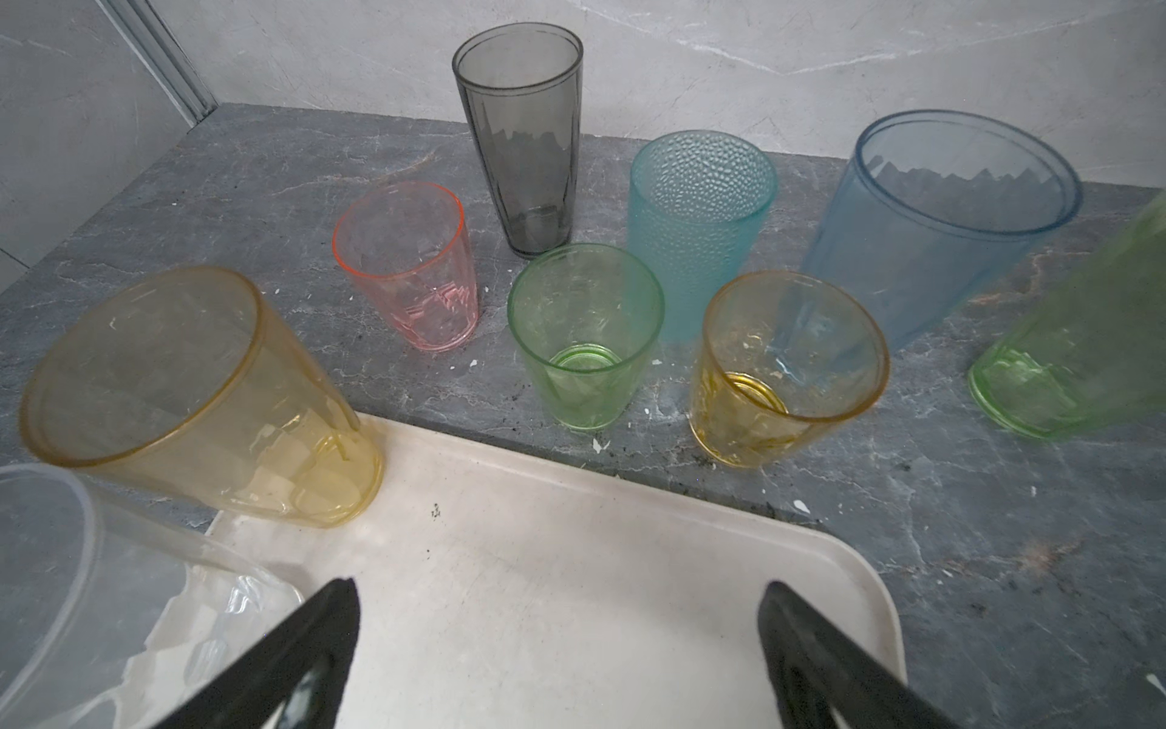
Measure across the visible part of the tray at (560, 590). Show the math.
Actual span ~ 33.6 cm
Edge pixels: (275, 572), (875, 572)
Span in pixels = 875 - 275 = 600 px
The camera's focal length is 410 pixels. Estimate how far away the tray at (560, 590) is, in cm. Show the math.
Distance from the camera = focal length * actual span / span in pixels = 410 * 33.6 / 600 = 23.0 cm
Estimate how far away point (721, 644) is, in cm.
21.1
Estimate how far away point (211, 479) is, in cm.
15.5
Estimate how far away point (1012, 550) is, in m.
0.226
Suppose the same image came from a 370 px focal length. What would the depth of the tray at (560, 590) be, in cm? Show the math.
Distance from the camera = focal length * actual span / span in pixels = 370 * 33.6 / 600 = 20.7 cm
